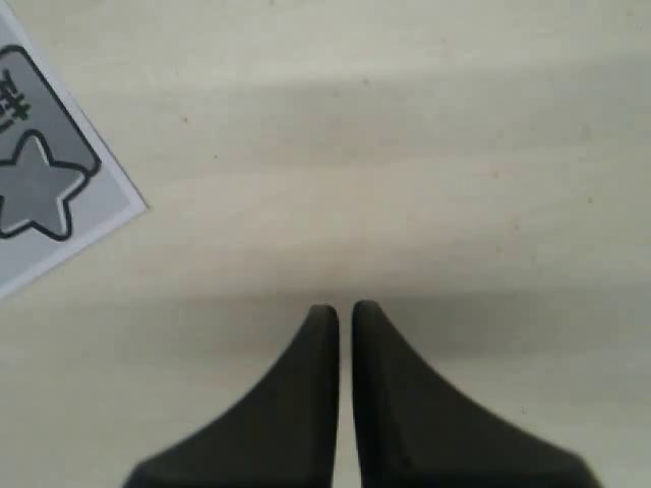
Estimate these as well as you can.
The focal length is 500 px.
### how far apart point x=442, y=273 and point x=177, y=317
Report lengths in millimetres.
96 mm

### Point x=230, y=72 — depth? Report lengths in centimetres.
16.4 cm

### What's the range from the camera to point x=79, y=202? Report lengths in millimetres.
174 mm

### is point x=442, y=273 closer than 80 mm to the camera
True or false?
False

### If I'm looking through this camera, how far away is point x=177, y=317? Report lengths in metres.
0.182 m

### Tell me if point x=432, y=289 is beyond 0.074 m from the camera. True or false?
True

